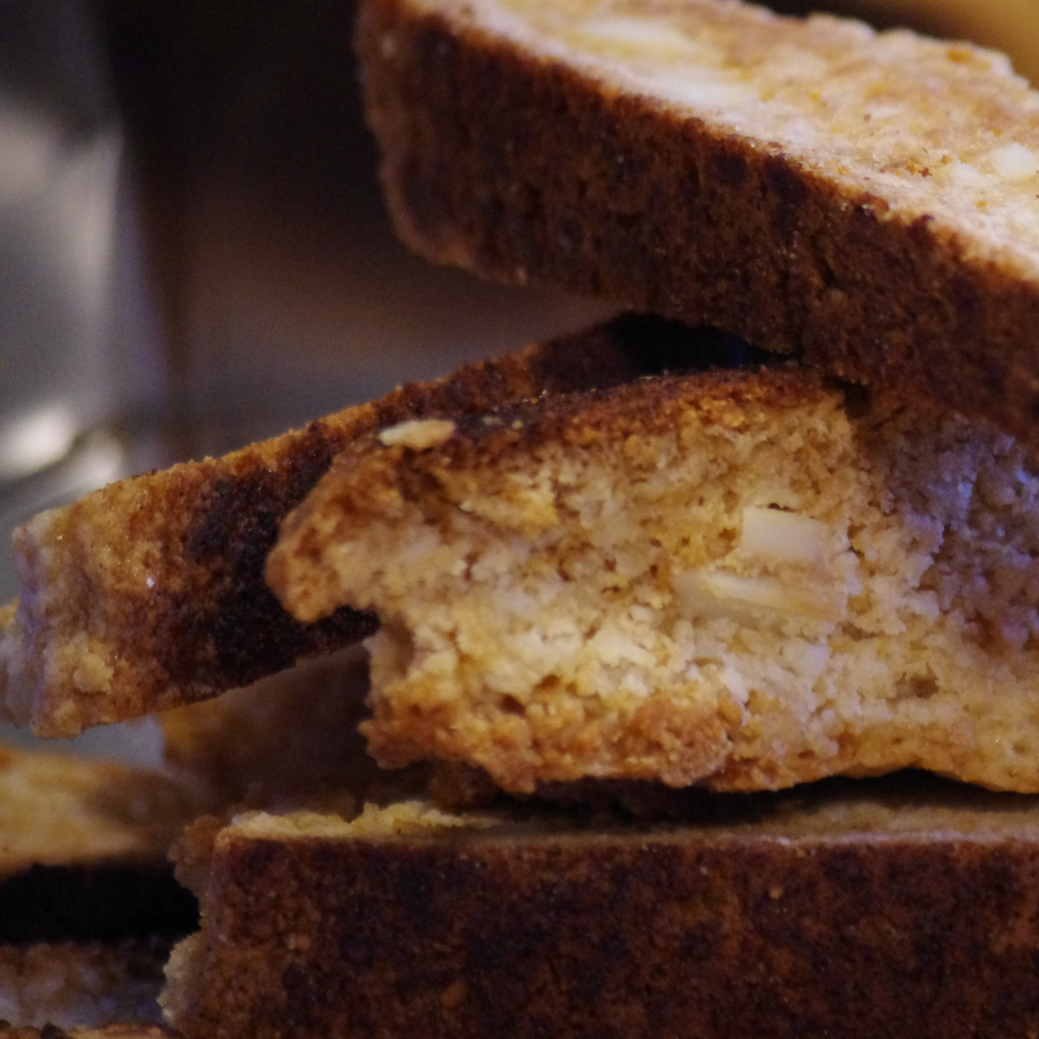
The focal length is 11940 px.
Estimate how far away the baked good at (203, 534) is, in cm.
84.2
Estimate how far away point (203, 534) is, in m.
0.834
